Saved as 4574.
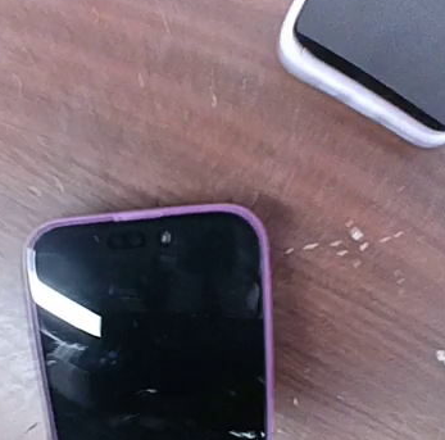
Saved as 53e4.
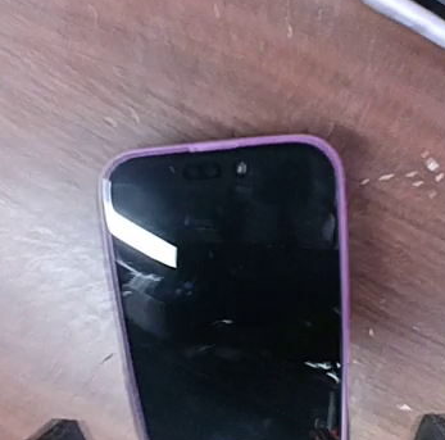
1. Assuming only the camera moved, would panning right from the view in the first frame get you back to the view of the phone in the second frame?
no
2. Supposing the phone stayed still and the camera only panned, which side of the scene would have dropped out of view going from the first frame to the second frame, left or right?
right
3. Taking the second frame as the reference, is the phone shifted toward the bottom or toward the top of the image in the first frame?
toward the bottom
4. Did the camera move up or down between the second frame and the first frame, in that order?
up
